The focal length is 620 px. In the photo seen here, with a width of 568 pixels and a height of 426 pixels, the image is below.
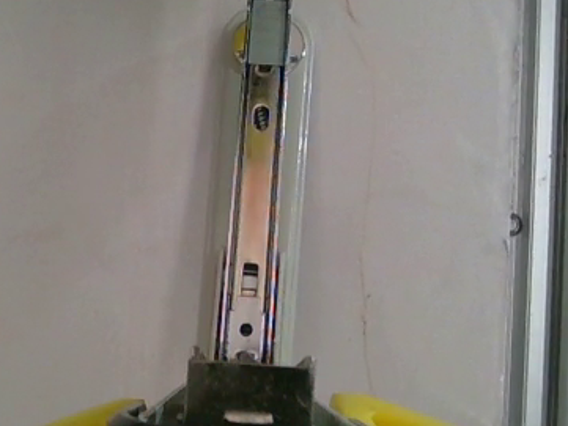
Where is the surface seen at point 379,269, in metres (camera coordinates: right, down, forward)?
(0.037, 0.022, 0.248)

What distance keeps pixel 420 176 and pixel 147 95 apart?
0.116 meters

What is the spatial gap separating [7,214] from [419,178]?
17.2cm

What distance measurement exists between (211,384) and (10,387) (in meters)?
0.222

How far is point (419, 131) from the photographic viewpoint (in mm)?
249

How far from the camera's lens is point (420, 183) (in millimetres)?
248

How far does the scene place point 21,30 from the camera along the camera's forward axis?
0.258m

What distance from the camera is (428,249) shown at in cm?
24.7

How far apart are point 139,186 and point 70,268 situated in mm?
45

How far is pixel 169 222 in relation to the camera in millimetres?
252

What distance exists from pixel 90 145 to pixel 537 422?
0.685 feet

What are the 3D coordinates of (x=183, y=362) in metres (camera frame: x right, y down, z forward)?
(-0.041, 0.061, 0.250)

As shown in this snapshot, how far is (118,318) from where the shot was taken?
0.252m

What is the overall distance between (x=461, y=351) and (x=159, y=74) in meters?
0.164

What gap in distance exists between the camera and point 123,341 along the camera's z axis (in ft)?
0.826

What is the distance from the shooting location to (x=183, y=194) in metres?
0.252

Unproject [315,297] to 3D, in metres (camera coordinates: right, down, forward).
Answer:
(0.012, 0.034, 0.249)

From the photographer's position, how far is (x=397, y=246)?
248 mm
